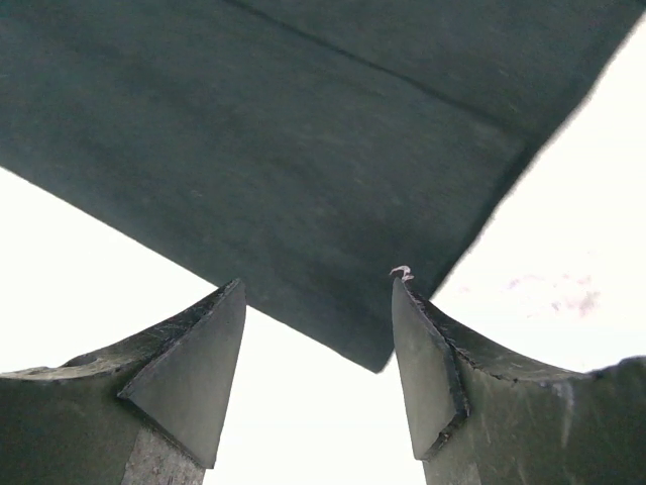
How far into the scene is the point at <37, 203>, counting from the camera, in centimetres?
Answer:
21.7 cm
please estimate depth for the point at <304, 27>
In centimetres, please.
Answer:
16.7 cm
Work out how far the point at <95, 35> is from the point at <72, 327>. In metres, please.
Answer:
0.168 m
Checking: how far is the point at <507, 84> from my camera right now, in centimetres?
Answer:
16.2 cm
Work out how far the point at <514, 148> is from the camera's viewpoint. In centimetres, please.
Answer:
17.0 cm
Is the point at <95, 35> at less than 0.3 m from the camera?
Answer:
yes
